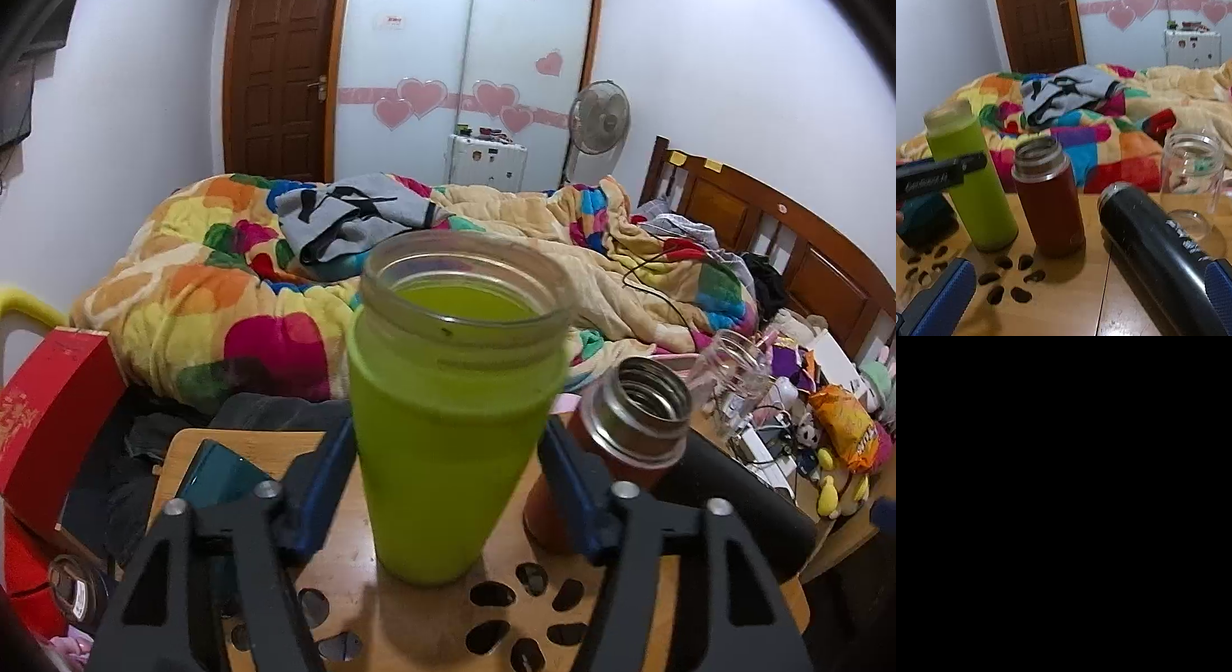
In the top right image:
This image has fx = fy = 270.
- Tell me how wide the red-brown open flask seen at [1050, 196] is. Report lengths in metres.
- 0.059 m.
- What's the overall length of the red-brown open flask seen at [1050, 196]? Report lengths in metres.
- 0.140 m.
- Let me check the distance from the black flask seen at [1161, 268] to the red-brown open flask seen at [1050, 196]. Report lengths in metres.
- 0.120 m.
